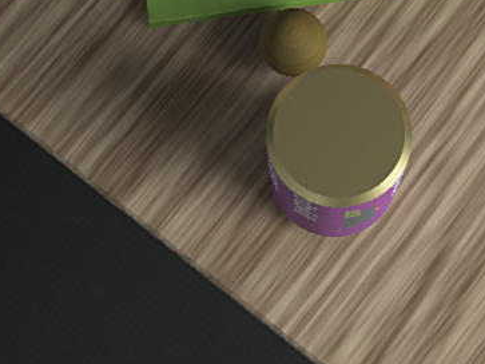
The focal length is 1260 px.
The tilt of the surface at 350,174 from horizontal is 0 degrees.
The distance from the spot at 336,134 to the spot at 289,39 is 10.3 centimetres.
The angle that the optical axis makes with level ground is 79 degrees.
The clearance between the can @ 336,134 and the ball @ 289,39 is 2.2 centimetres.
